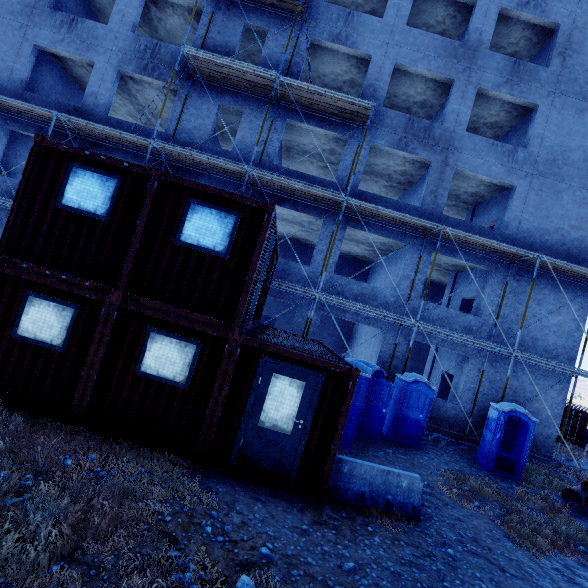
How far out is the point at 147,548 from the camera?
151 inches

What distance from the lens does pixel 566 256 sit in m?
14.7

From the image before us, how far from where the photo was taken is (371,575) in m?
4.54

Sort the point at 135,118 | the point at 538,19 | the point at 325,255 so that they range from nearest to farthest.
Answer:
the point at 325,255 → the point at 538,19 → the point at 135,118

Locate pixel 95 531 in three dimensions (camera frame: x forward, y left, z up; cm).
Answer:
(373, 239, -286)

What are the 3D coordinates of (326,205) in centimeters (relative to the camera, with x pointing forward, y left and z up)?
(1422, -142, 389)

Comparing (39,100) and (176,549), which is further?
(39,100)

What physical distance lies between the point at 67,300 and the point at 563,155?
20.0 m

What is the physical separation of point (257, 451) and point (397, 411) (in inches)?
274

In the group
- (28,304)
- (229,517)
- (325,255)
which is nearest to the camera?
(229,517)

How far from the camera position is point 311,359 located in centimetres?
613

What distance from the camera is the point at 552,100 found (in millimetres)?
15132

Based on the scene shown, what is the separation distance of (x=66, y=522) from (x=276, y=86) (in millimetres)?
15401

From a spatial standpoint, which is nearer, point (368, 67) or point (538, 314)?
point (538, 314)

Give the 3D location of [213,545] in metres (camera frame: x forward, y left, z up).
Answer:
(4.19, 1.08, -3.38)

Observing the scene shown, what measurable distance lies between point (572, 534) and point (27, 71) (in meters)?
25.7

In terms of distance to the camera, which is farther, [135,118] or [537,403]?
[135,118]

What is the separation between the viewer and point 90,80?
47.3 ft

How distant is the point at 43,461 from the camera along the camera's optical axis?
452cm

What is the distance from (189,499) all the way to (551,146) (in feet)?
64.1

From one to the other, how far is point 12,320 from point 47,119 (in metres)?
12.2

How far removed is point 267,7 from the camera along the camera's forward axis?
14659 mm

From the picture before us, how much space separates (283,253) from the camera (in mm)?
22350
